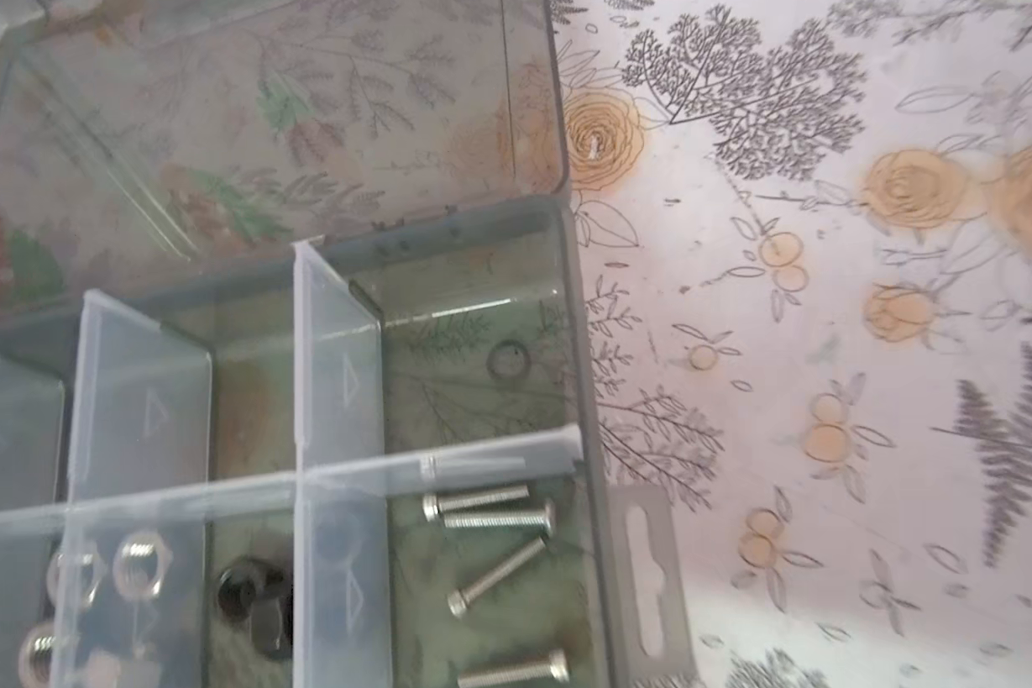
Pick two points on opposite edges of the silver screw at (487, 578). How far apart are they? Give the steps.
Actual span ≈ 3.7 cm
Opposite edges: (450, 609), (540, 537)
Span in pixels = √((540 - 450)² + (609 - 537)²) = 115 px
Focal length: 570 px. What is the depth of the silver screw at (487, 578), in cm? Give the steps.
Depth = focal length × actual span / span in pixels = 570 × 3.7 / 115 = 18.3 cm
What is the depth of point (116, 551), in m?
0.175
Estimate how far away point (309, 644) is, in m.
0.139
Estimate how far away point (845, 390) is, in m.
0.174
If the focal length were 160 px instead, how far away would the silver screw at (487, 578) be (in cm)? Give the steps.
Depth = focal length × actual span / span in pixels = 160 × 3.7 / 115 = 5.1 cm
